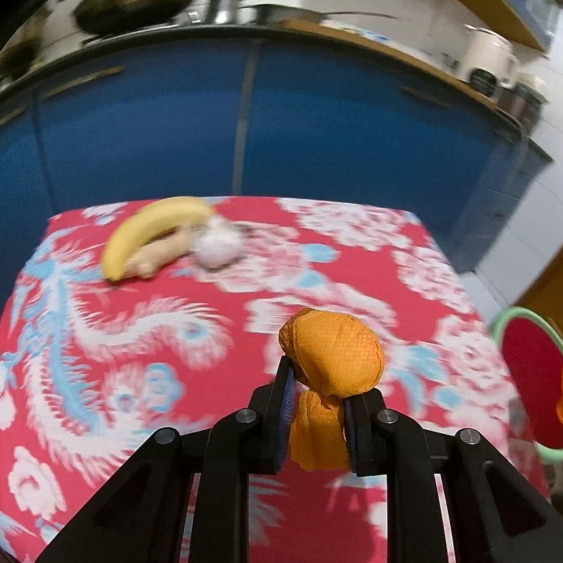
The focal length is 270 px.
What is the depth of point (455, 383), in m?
0.216
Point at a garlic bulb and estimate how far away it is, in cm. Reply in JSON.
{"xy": [217, 245], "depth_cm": 22.5}
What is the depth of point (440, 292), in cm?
29.5
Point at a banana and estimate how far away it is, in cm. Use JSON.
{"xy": [160, 217], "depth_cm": 23.7}
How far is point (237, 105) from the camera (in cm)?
34.6
